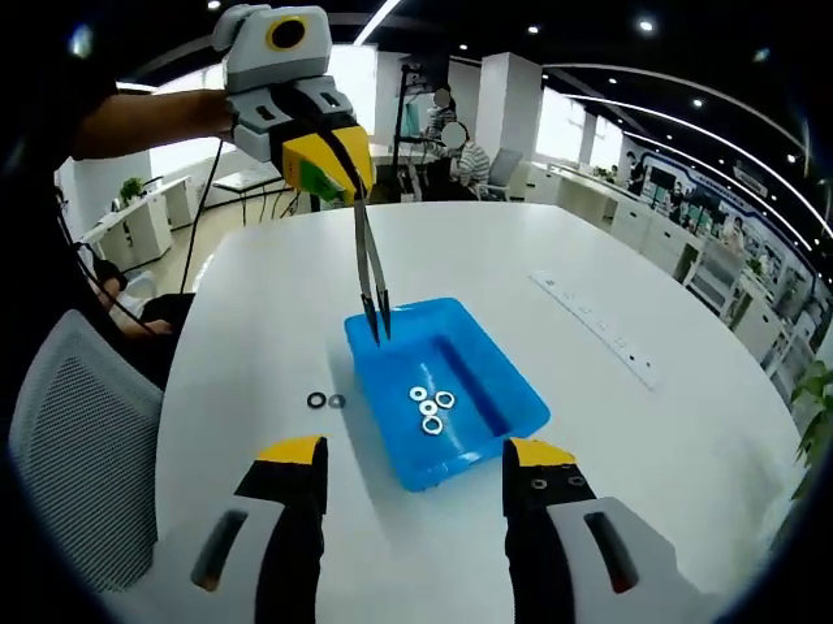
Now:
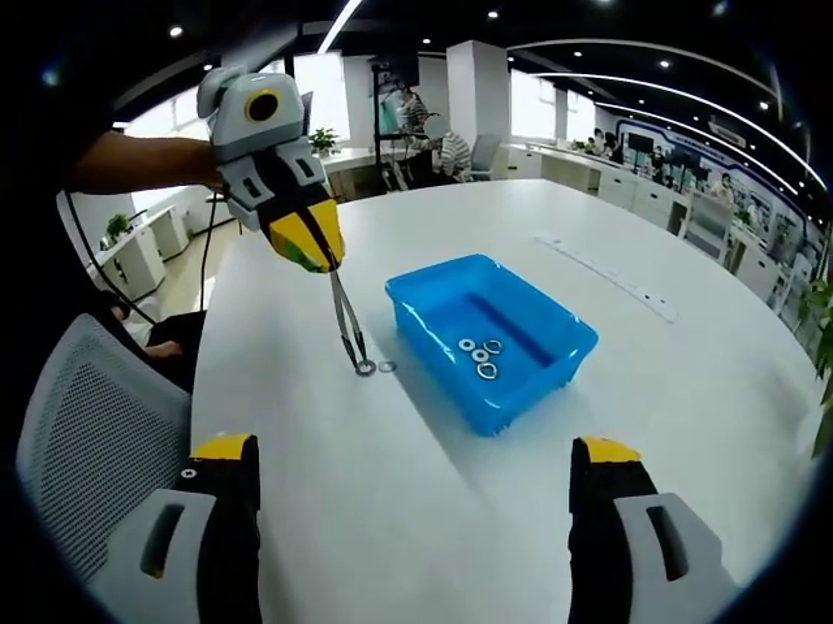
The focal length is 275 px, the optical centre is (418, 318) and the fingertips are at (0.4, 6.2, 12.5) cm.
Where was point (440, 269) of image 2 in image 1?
[407, 310]
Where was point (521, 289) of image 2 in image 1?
[484, 344]
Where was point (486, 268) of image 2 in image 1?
[455, 314]
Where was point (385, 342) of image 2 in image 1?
[341, 375]
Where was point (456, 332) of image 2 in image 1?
[410, 378]
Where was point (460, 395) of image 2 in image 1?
[392, 451]
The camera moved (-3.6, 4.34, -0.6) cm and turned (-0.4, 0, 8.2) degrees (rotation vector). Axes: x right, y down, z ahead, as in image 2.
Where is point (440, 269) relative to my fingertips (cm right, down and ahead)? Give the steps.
Same point in image 1: (407, 310)
Lens distortion: small
Without the rotation = (407, 310) rotated by (0.4, 0, -8.2) degrees = (406, 310)
Shift in y = 310 − 269 = 41 px
Pixels from centre = 310 − 318 = -8 px
Depth = (focal length × move down − pixels from centre × move ahead) ÷ shift = (275 × 4.34 − (-8) × (-0.6)) ÷ 41 = (1193.5 − 4.8) ÷ 41 = 1188.7 ÷ 41 = 29.0 cm
Right of the camera = (x − centre x) × depth ÷ focal length = (440 − 418) × 29.0 ÷ 275 = 2.3 cm
Down from the camera = (y − centre y) × depth ÷ focal length = (269 − 318) × 29.0 ÷ 275 = -5.2 cm
Offset = (right, down, depth) − fingertips = (2.3, -5.2, 29.0) − (0.4, 6.2, 12.5) = (1.9, -11.4, 16.5) cm
Is that point where the fingertips would close? no
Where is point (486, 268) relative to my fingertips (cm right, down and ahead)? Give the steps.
Same point in image 1: (455, 314)
Lens distortion: small
Without the rotation = (455, 314) rotated by (0.4, 0, -8.2) degrees = (454, 307)
Shift in y = 307 − 268 = 39 px
Pixels from centre = 307 − 318 = -11 px
Depth = (focal length × move down − pixels from centre × move ahead) ÷ shift = (275 × 4.34 − (-11) × (-0.6)) ÷ 39 = (1193.5 − 6.6) ÷ 39 = 1186.9 ÷ 39 = 30.4 cm
Right of the camera ≈ 7.7 cm
Down from the camera ≈ -5.7 cm
Offset = (right, down, depth) − fingertips = (7.7, -5.7, 30.4) − (0.4, 6.2, 12.5) = (7.3, -11.9, 17.9) cm
Is that point where the fingertips would close? no
